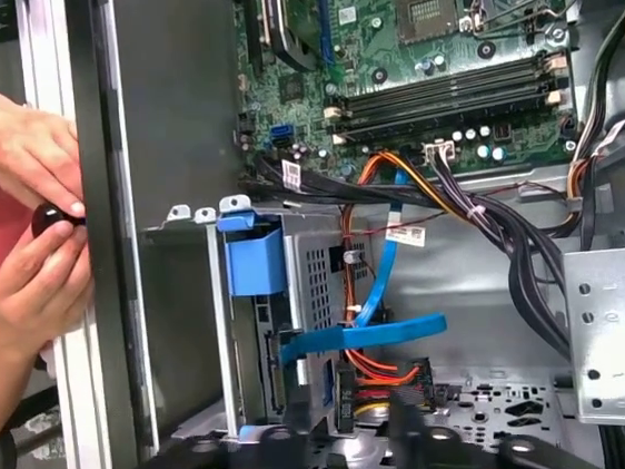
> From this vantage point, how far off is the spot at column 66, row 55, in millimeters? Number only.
485
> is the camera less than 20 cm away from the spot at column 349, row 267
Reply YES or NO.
NO
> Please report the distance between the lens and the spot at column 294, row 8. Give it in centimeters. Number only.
29.0
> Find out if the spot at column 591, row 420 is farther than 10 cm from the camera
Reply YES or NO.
YES
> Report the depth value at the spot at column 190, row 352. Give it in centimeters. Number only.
27.9
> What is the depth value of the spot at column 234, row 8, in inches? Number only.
14.8
